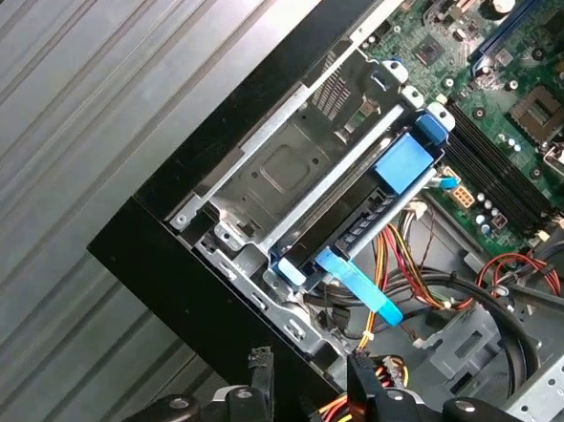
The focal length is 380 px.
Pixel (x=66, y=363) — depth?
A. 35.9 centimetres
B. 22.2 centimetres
A
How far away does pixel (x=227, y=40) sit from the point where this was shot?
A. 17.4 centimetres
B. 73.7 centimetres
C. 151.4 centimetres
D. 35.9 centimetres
D
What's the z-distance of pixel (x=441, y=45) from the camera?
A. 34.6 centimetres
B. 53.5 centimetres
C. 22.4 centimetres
A
